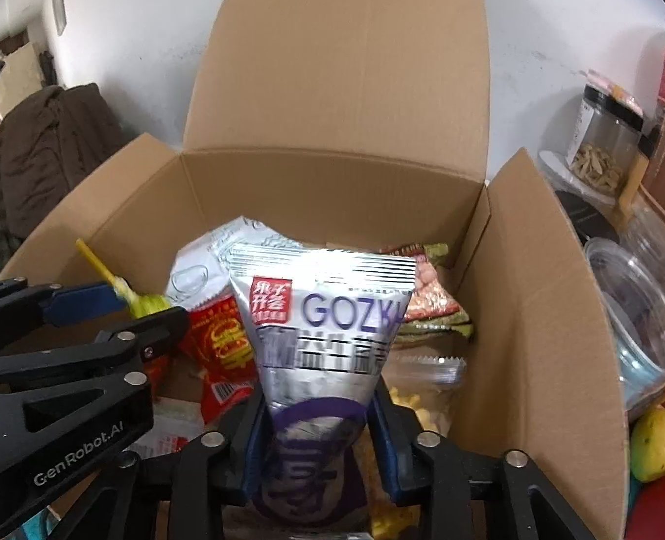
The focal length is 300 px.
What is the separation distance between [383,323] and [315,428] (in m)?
0.04

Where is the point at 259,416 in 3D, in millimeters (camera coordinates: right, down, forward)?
(-22, 43, 80)

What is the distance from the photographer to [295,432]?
0.08 m

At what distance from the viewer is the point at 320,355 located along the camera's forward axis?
82mm

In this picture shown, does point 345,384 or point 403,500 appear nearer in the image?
point 403,500

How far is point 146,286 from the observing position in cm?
20.0

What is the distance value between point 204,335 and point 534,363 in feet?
0.52

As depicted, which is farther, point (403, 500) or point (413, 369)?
point (413, 369)

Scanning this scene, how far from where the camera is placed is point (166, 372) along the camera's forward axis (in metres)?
0.17

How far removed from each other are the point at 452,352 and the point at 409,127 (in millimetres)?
141

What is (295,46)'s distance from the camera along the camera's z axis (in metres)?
0.18

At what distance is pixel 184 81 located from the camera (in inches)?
19.26

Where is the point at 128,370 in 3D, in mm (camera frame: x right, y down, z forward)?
(-65, 30, 76)

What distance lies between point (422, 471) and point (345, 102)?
8.02 inches

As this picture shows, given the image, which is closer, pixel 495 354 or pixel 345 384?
pixel 345 384

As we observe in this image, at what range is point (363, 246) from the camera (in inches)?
9.38

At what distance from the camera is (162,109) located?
1.988ft

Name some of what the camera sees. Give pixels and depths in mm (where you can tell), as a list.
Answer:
- silver pouch (321, 329): 83 mm
- yellow fruit (654, 437)
